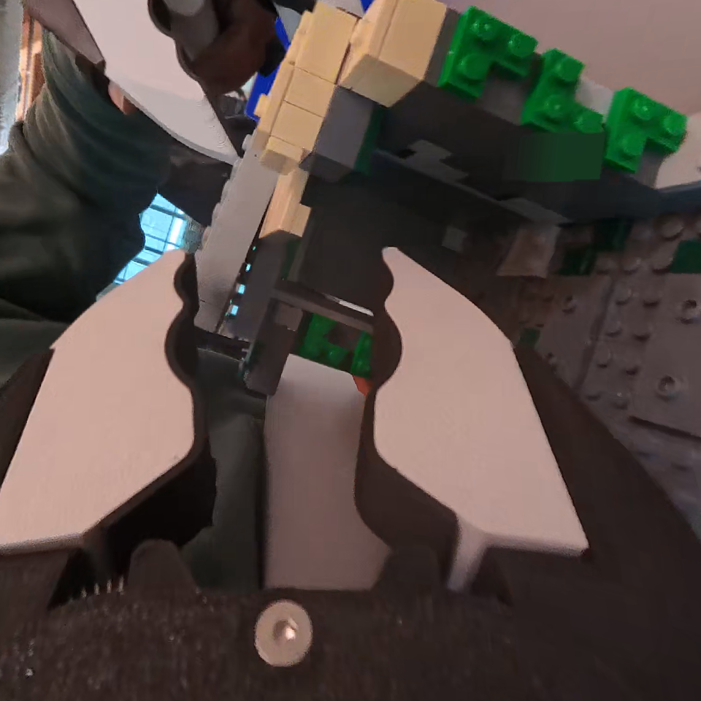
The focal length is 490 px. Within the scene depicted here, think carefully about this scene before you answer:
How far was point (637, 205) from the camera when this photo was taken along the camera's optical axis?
0.12 m

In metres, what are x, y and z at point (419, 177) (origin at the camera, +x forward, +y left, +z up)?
(0.138, -0.018, 0.050)

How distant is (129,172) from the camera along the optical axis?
33.0 centimetres

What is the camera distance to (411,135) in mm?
115

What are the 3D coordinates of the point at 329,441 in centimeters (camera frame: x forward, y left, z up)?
(28.6, 1.5, -4.7)

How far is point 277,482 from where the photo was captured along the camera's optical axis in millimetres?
349

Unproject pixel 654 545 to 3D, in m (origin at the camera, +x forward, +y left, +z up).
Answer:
(0.071, -0.036, -0.023)

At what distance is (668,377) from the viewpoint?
0.11m

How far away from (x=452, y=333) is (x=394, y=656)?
59mm

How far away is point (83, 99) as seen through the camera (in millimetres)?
264

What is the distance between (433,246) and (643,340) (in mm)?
72

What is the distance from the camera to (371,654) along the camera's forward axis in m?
0.05

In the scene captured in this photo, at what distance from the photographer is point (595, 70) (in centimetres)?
16.6

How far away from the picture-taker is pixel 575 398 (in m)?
0.09
